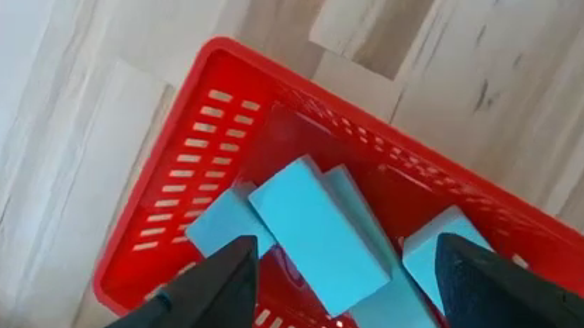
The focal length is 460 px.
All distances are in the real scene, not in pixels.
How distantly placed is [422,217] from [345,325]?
0.064 meters

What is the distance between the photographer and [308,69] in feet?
0.693

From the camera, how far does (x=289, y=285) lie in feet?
0.710

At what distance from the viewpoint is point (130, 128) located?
0.237 m

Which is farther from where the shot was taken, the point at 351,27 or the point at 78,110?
the point at 78,110

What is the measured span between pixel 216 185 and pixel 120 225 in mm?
51

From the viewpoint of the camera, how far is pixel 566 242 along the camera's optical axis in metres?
0.137

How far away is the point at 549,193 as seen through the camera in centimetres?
18.7

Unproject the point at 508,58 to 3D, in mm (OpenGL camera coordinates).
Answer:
(91, 44, -189)

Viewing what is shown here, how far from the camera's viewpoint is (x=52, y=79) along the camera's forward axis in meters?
0.248

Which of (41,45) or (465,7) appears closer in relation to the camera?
(465,7)

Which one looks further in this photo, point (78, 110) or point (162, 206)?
point (78, 110)

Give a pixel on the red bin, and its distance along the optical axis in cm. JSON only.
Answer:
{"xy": [161, 218], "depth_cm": 19.0}

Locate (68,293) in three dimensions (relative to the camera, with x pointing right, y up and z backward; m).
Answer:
(-0.123, -0.071, -0.253)

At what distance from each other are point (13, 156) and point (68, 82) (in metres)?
0.055

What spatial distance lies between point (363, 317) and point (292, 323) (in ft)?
0.122

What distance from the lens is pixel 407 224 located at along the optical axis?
0.201 meters

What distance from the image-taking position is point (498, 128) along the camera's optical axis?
19.1 centimetres
